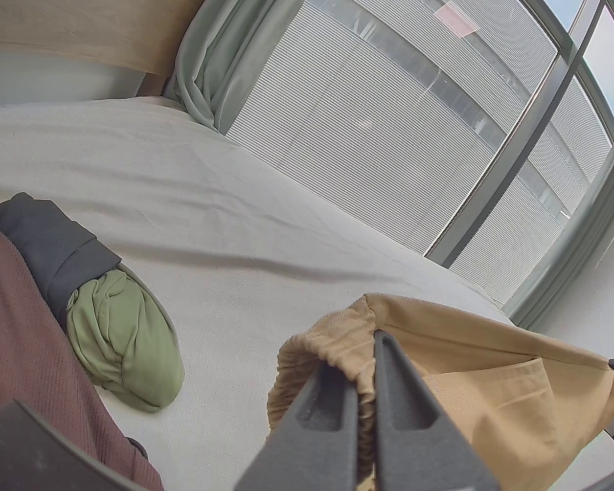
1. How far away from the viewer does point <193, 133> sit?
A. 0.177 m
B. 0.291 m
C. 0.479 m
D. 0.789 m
D.
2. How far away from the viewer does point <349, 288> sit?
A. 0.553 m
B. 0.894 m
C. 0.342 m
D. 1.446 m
A.
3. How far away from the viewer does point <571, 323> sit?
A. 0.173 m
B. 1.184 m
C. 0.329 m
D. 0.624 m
B.
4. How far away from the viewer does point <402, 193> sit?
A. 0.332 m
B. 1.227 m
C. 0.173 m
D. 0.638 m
B.
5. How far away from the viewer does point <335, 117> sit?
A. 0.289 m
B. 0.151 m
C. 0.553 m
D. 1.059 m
D.
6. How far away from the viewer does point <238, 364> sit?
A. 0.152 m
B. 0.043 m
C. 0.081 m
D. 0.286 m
D.
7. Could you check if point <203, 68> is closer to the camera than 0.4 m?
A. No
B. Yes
A.
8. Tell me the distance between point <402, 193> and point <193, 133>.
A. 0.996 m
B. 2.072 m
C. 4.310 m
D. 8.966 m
A.
